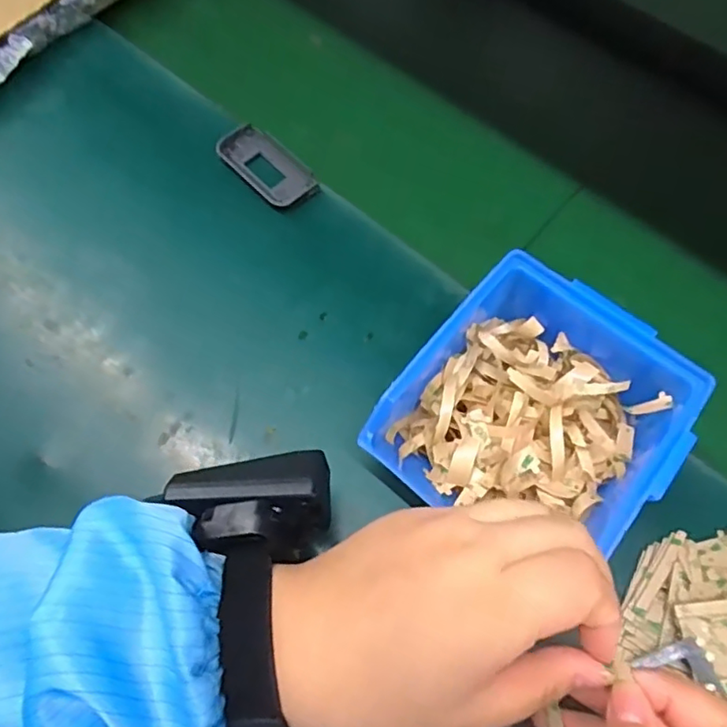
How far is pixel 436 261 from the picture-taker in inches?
15.23

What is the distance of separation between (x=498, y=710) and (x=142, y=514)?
0.492ft

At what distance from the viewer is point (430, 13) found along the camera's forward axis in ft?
2.451

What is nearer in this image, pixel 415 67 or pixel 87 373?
pixel 87 373

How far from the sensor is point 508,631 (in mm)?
187

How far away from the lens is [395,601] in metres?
0.197

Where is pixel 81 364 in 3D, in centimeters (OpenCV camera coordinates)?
(-17.0, 0.1, 34.6)

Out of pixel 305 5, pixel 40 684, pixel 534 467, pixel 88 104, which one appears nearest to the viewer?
pixel 40 684

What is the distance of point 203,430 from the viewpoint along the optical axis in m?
0.328

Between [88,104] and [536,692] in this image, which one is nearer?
[536,692]

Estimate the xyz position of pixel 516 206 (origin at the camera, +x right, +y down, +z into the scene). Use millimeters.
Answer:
(112, -114, 419)

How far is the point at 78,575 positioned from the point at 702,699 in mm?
227

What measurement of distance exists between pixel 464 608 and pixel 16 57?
460 mm

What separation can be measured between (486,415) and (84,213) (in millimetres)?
294

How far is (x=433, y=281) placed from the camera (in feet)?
1.230

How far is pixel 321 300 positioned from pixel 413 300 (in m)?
0.059

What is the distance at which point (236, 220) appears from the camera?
38.4cm

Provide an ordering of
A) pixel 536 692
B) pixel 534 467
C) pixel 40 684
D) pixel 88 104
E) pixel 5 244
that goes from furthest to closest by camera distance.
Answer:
pixel 88 104 > pixel 5 244 > pixel 534 467 > pixel 536 692 > pixel 40 684

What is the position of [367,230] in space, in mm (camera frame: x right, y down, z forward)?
(3, -89, 384)

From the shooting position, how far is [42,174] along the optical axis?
1.297 feet

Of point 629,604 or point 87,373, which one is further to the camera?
point 87,373

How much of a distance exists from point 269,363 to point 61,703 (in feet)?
0.646

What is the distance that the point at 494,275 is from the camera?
302 millimetres
